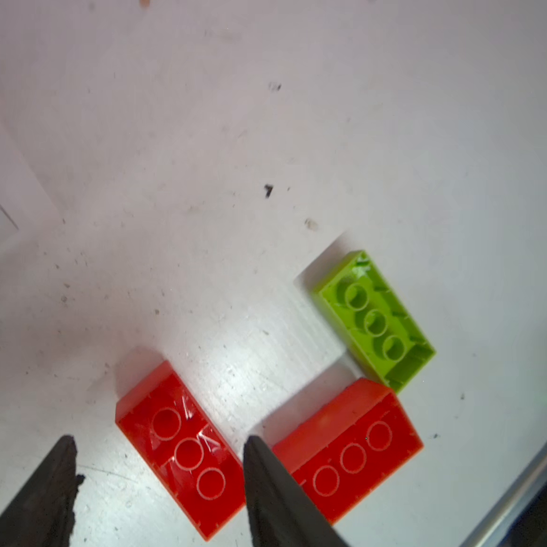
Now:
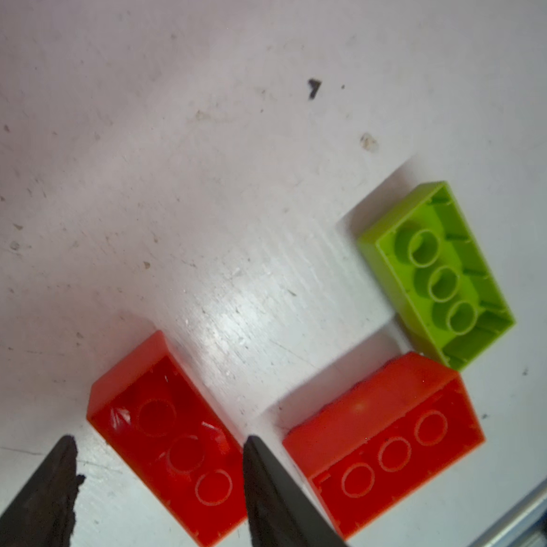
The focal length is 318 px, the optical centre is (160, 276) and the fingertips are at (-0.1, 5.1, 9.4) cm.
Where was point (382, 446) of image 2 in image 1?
[342, 451]
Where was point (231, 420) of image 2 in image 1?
[224, 433]
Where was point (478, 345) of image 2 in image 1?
[411, 370]
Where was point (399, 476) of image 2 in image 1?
[359, 477]
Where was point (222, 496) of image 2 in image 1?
[218, 492]
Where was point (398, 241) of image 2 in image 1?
[338, 292]
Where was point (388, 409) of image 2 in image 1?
[344, 421]
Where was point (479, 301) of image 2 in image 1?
[409, 337]
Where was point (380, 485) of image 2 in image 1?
[344, 485]
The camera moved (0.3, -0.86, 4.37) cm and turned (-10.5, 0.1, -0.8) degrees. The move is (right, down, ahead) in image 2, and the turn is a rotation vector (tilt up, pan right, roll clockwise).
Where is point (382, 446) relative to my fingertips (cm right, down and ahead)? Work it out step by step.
Same point in image 1: (342, 451)
Lens distortion: small
Without the rotation = (342, 451) rotated by (10.5, -0.1, 0.8) degrees = (325, 383)
Disparity in y = 383 - 446 = -63 px
Pixels from centre = 383 - 276 = 107 px
Depth = (focal length · move down - pixels from centre · move ahead) / disparity = (318 · (-0.86) - 107 · 4.37) / (-63) = (-273.48 - 467.59) / (-63) = -741.07 / (-63) = 11.8 cm
Right of the camera ≈ 8.3 cm
Down from the camera ≈ 6.0 cm
Offset = (right, down, depth) - fingertips = (8.3, 6.0, 11.8) - (-0.1, 5.1, 9.4) = (8.4, 0.9, 2.4) cm
Would the fingertips close on that exact spot? no
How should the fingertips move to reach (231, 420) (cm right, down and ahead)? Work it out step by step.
Same point in image 1: (224, 433)
Lens distortion: small
Without the rotation = (224, 433) rotated by (10.5, -0.1, 0.8) degrees = (217, 367)
Disparity in y = 367 - 420 = -53 px
Pixels from centre = 367 - 276 = 91 px
Depth = (focal length · move down - pixels from centre · move ahead) / disparity = (318 · (-0.86) - 91 · 4.37) / (-53) = (-273.48 - 397.67) / (-53) = -671.15 / (-53) = 12.7 cm
Right of the camera ≈ 2.8 cm
Down from the camera ≈ 5.4 cm
Offset = (right, down, depth) - fingertips = (2.8, 5.4, 12.7) - (-0.1, 5.1, 9.4) = (2.9, 0.3, 3.3) cm
Would the fingertips close on that exact spot? no
